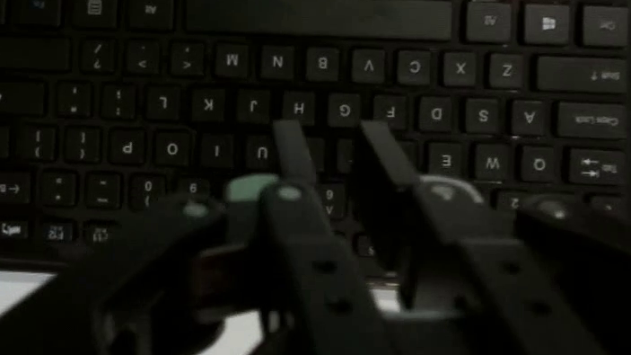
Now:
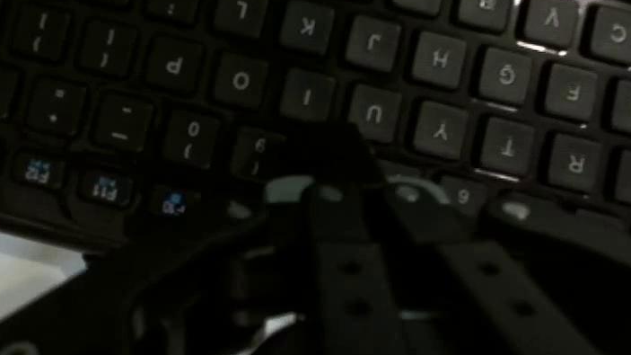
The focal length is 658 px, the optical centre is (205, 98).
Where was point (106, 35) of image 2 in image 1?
[80, 136]
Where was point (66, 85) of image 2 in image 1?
[62, 174]
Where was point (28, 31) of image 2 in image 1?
[30, 144]
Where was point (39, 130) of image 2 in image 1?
[50, 206]
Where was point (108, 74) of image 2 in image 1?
[87, 161]
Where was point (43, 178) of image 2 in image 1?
[60, 236]
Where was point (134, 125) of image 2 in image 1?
[110, 191]
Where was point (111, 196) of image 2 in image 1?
[105, 239]
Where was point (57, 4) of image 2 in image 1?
[45, 122]
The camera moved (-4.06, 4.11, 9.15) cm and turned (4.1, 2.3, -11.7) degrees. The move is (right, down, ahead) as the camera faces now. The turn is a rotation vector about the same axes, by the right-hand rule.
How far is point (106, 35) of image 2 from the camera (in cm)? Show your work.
Match in image 1: (80, 136)
Lens distortion: small
Corrected for the turn = (80, 136) rotated by (-4.1, -2.3, 11.7) degrees = (42, 154)
Shift in y = 154 − 35 = 119 px
Pixels from centre = 154 − 98 = 56 px
Depth = (focal length × move down − pixels from centre × move ahead) / shift = (658 × 4.11 − 56 × 9.15) / 119 = (2704.38 − 512.4) / 119 = 2191.98 / 119 = 18.4 cm
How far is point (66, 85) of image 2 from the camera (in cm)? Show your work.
Match in image 1: (62, 174)
Lens distortion: small
Corrected for the turn = (62, 174) rotated by (-4.1, -2.3, 11.7) degrees = (15, 189)
Shift in y = 189 − 85 = 104 px
Pixels from centre = 189 − 98 = 91 px
Depth = (focal length × move down − pixels from centre × move ahead) / shift = (658 × 4.11 − 91 × 9.15) / 104 = (2704.38 − 832.65) / 104 = 1871.73 / 104 = 18.0 cm
